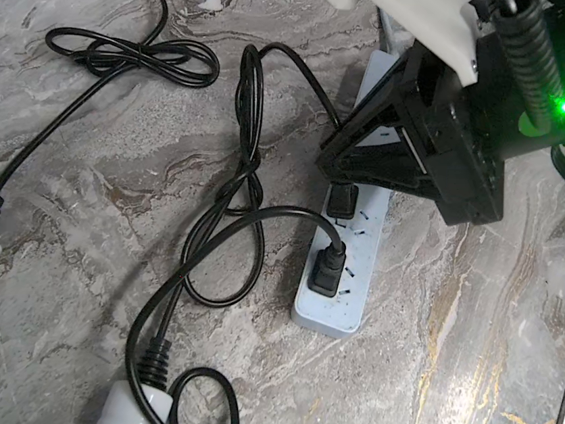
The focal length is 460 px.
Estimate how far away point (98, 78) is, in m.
0.352
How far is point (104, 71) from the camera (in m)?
0.347
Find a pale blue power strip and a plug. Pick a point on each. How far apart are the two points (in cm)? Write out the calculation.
Pale blue power strip: pixel (332, 316), depth ≈ 28.7 cm
Plug: pixel (328, 268), depth ≈ 29.4 cm
Difference across the image ≈ 2.8 cm
Depth difference = 29.4 - 28.7 = 0.7 cm
Distance = sqrt(difference across the image^2 + depth difference^2) = sqrt(2.8^2 + 0.7^2) = 2.9 cm
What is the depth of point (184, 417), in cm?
27.0
